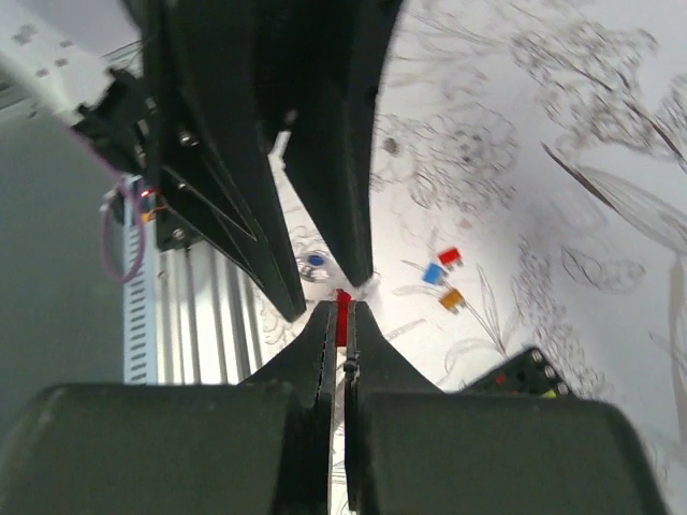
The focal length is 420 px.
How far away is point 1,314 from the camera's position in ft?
1.737

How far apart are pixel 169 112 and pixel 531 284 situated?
0.333 metres

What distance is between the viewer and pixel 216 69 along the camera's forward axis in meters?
0.124

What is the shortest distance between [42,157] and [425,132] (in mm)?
577

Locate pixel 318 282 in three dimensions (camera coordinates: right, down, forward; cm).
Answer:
(-2.9, 2.3, 43.3)

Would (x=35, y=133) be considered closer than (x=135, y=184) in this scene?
No

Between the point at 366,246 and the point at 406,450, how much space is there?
0.156 m

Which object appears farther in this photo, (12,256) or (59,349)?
(12,256)

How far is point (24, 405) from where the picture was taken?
0.467m

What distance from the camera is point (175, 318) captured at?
46.0 cm

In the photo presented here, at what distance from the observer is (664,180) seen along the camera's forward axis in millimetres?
382

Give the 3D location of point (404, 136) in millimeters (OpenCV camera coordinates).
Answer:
(65, -140, 479)

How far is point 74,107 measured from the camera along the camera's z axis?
38.2 cm

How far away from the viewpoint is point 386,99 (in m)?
0.507

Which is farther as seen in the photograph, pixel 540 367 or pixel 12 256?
pixel 12 256

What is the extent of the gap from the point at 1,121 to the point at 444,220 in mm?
764

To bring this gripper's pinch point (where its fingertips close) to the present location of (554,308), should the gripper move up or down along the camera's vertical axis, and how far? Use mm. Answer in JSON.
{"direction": "down", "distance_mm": 24}

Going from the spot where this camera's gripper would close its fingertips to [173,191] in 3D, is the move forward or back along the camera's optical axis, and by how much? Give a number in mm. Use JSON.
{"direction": "forward", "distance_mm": 33}

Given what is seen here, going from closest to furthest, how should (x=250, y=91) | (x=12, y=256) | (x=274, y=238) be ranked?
(x=250, y=91)
(x=274, y=238)
(x=12, y=256)

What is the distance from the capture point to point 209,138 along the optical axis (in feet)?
0.442

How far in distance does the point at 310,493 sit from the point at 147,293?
0.474 metres

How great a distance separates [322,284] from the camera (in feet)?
1.416

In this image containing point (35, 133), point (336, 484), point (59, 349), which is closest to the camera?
point (336, 484)

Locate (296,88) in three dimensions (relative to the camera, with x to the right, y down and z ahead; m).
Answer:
(-0.021, -0.072, 0.177)

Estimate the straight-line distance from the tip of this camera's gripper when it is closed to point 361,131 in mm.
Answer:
73

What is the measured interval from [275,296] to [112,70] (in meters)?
0.355

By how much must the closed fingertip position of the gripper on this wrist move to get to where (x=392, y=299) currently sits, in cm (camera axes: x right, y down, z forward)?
(4.9, 2.0, 25.6)
